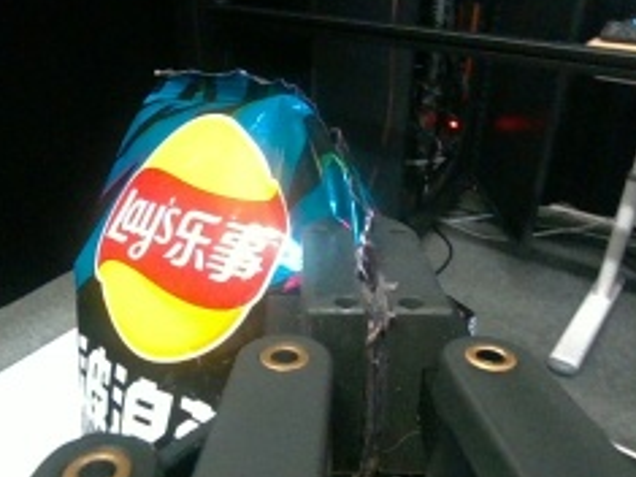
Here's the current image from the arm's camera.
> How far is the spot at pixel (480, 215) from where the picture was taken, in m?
2.14
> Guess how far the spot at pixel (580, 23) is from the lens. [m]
1.39
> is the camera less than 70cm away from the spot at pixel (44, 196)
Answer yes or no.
No.
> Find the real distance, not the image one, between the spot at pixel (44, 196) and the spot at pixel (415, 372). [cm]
129
